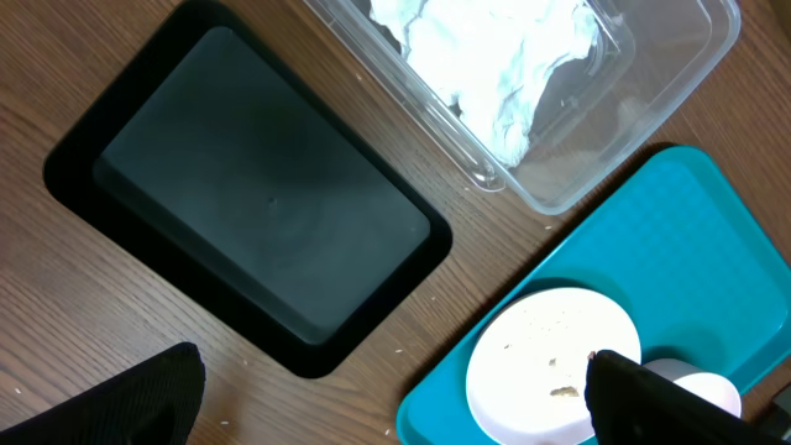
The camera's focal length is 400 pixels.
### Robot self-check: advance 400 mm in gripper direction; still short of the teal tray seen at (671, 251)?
No.

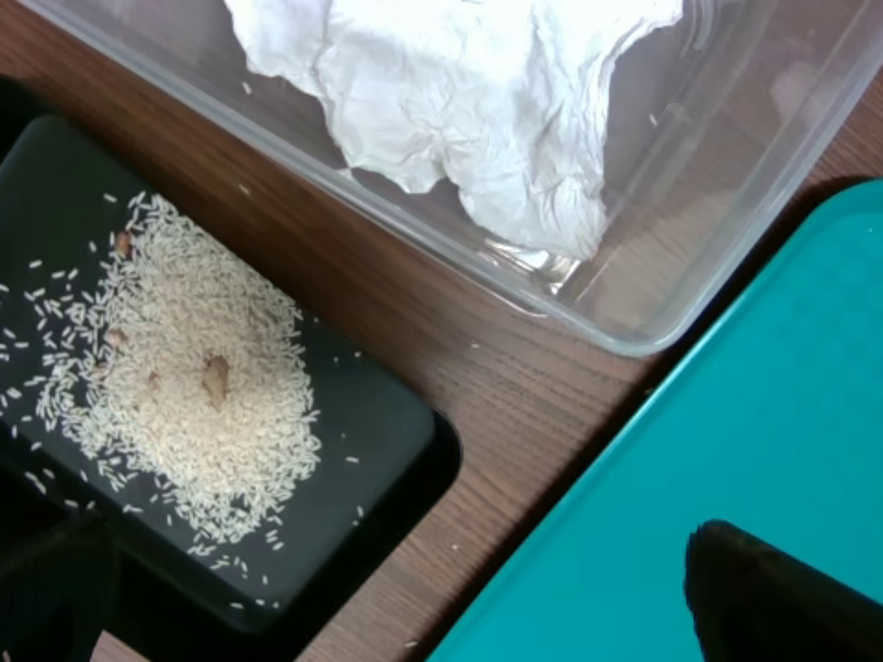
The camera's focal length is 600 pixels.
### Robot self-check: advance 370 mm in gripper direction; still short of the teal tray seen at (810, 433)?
No.

